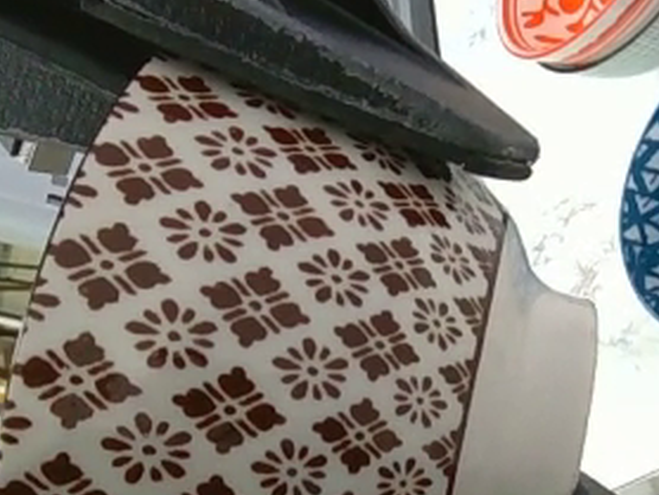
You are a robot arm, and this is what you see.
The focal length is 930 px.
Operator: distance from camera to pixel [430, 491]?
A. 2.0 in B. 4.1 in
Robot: B
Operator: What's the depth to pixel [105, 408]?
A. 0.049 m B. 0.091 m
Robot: B
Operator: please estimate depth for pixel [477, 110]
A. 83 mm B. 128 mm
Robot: B
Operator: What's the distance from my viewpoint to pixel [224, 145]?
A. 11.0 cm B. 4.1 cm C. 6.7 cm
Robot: A
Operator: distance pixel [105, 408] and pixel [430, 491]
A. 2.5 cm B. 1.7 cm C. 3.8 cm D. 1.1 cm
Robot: C
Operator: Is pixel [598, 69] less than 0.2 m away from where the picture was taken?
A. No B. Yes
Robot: A
